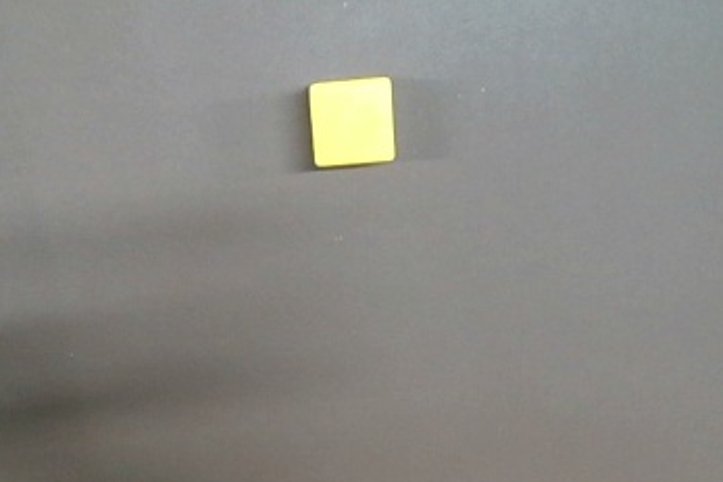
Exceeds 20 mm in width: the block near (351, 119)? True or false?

true

